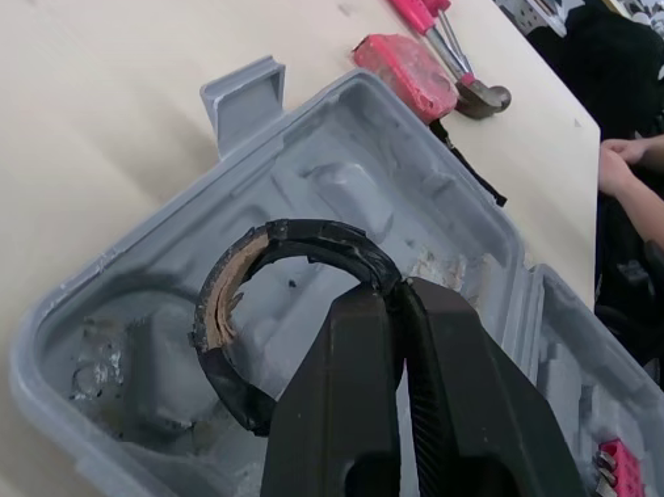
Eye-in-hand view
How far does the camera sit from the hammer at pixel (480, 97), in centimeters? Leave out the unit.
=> 33.6
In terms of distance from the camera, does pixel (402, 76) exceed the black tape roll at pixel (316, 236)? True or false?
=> True.
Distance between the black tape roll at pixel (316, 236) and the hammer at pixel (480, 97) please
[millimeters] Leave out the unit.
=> 277
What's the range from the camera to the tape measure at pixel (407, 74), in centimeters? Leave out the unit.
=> 26.8
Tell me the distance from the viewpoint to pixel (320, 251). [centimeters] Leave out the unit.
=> 9.7
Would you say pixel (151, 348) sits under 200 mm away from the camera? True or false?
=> True.
